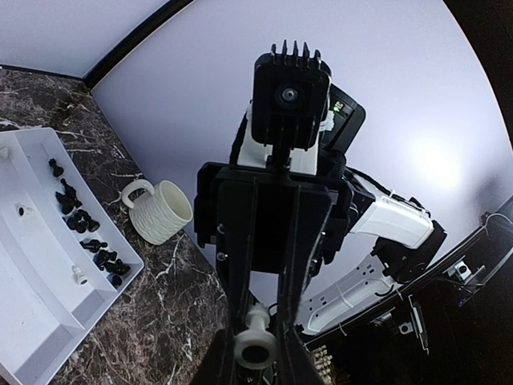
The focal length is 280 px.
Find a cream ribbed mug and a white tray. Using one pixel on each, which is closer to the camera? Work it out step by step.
Cream ribbed mug: at (161, 212), depth ≈ 45.8 cm
White tray: at (50, 312), depth ≈ 23.1 cm
Comparison: 23.1 < 45.8
Closer to the camera: white tray
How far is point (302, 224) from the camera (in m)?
0.140
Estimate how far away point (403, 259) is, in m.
0.393
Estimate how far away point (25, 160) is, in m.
0.278
